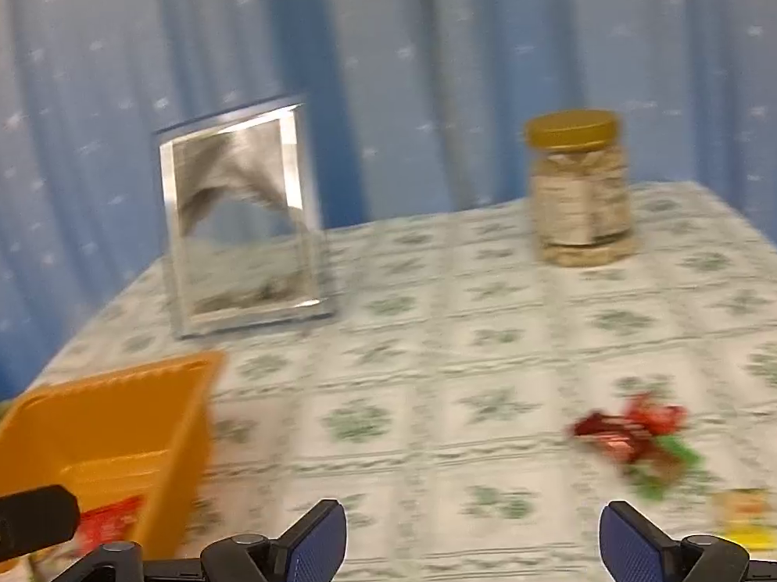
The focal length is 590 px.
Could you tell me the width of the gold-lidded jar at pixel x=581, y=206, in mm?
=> 91mm.
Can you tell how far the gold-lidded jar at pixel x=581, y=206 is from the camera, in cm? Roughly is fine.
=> 52cm.
